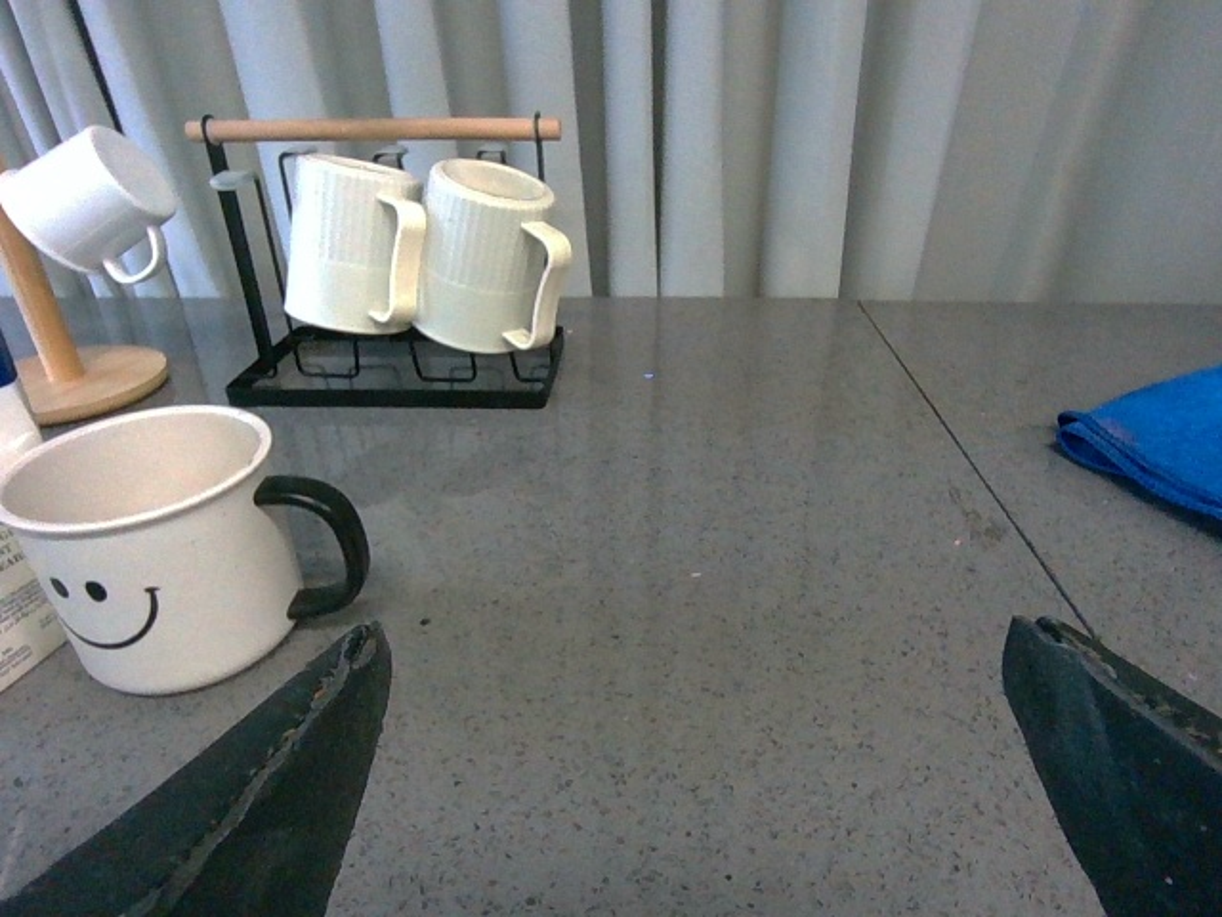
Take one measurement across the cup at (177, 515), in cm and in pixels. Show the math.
Actual size ~ 11.3 cm
Endpoints: (121, 417), (260, 659)
Size in the image = sqrt((260 - 121)**2 + (659 - 417)**2) = 279 px
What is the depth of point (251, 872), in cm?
6.8
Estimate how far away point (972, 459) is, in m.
0.438
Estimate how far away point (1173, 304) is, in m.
0.681
